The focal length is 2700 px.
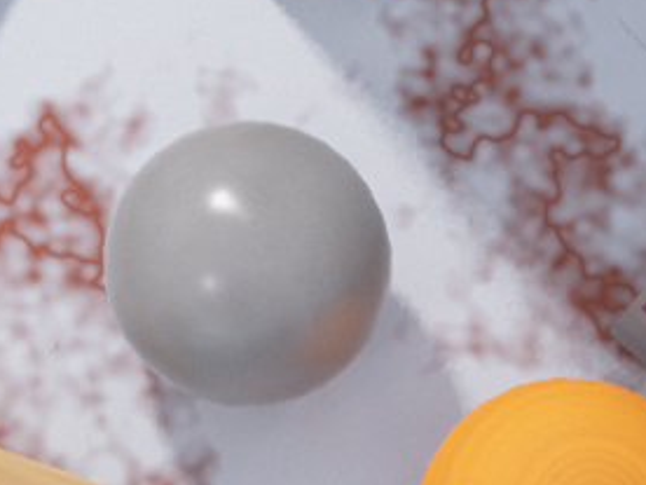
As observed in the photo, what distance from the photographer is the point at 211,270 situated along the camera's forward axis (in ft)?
1.958

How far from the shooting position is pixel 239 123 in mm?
621

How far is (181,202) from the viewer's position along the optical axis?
1.977ft

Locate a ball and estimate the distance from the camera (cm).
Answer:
(246,263), 59.6 cm

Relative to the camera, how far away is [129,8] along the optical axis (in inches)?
26.72
